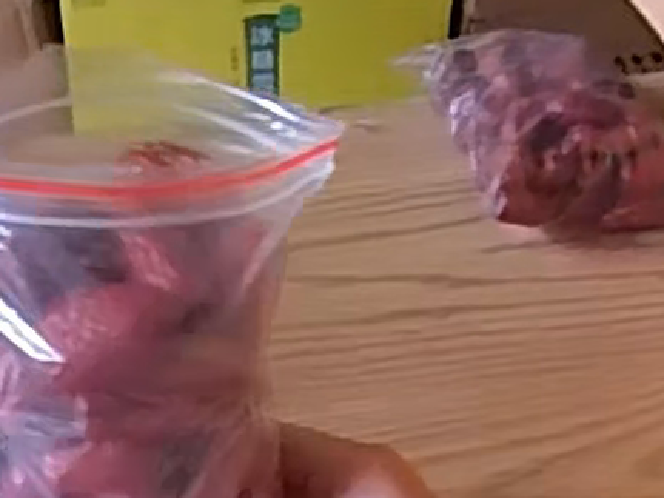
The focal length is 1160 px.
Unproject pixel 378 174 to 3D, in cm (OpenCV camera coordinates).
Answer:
(2.5, -4.1, 64.4)

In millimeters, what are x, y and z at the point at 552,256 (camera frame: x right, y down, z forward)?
(114, 4, 604)

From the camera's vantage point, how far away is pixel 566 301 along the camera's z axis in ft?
1.88

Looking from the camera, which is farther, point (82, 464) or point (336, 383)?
point (336, 383)

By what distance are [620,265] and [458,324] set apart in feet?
0.32

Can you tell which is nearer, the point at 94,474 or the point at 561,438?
the point at 94,474

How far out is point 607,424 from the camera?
505 mm

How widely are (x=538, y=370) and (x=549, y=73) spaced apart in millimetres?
180

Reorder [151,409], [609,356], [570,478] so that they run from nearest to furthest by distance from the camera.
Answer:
[151,409] < [570,478] < [609,356]

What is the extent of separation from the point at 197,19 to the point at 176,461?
0.95 metres

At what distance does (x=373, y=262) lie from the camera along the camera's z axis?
0.59 meters

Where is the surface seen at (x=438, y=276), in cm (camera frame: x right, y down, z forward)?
(5.3, 1.4, 58.7)

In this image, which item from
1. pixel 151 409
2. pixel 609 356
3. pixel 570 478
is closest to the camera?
pixel 151 409

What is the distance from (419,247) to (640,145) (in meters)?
0.12

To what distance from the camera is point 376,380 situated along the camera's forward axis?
1.717 feet

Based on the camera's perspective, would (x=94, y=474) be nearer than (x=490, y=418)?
Yes

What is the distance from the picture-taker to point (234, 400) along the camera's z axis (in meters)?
0.28

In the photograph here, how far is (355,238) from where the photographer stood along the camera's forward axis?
1.970 ft

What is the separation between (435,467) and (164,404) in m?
0.24

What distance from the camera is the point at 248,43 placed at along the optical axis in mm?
1198

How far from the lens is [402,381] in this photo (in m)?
0.52

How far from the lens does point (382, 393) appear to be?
515mm

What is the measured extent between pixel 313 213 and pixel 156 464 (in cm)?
34.9
